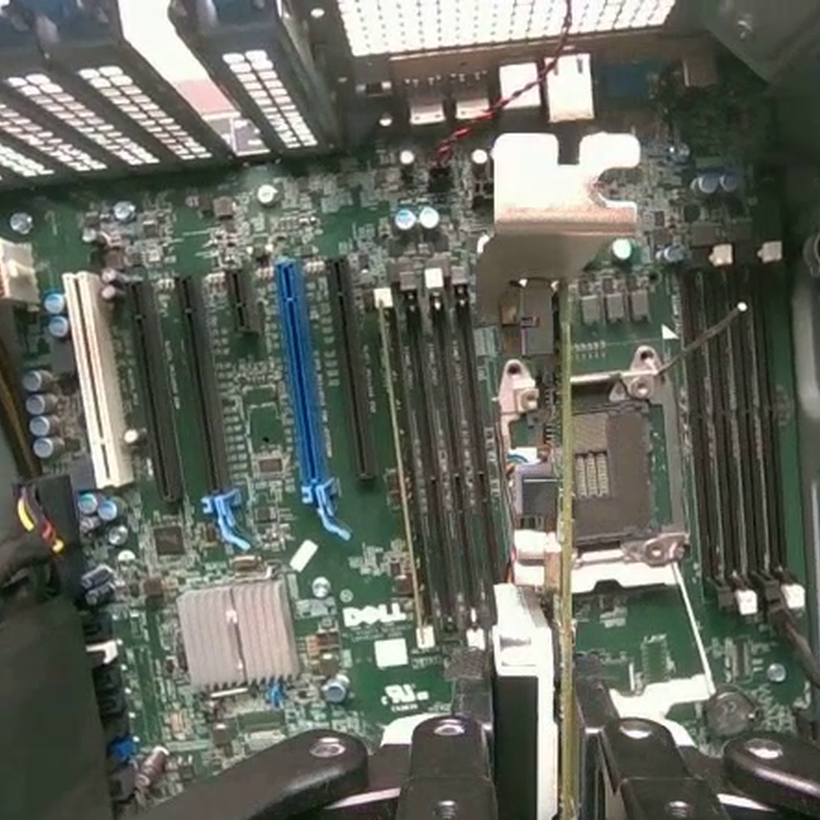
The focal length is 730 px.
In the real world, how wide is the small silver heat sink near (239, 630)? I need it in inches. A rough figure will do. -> 2
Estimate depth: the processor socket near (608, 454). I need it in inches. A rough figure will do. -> 12
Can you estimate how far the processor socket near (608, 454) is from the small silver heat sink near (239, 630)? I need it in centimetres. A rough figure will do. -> 17
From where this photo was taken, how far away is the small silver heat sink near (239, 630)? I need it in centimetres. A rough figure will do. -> 30
